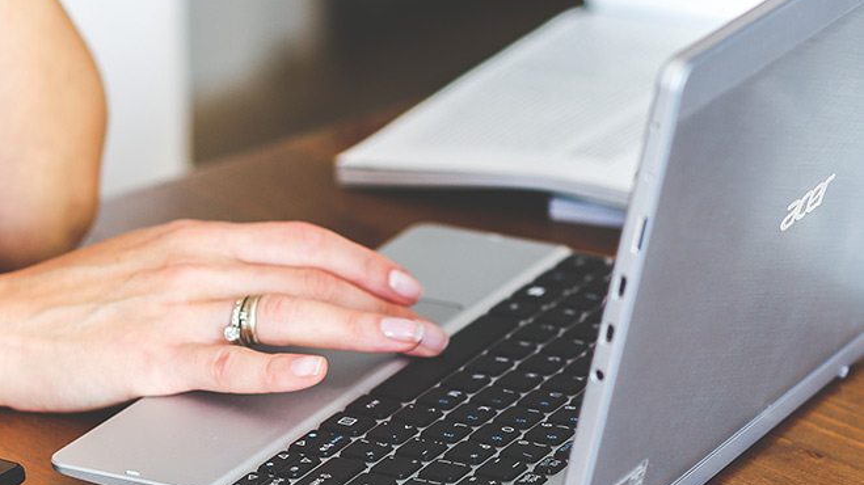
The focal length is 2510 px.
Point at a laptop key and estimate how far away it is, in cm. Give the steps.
Position in the image: (445, 359)
Opposite edges: (379, 395), (505, 320)
Apparent span = sqrt((505 - 379)**2 + (395 - 320)**2) = 147 px
Real span ~ 5.9 cm
Depth = focal length * real span / apparent span = 2510 * 5.9 / 147 = 100.7 cm
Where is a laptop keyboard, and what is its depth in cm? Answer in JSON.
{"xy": [456, 420], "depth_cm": 95.3}
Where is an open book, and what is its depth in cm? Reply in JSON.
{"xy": [584, 68], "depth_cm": 134.4}
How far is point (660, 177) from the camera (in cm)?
78.6
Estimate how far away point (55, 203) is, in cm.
121.7
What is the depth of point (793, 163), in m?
0.872
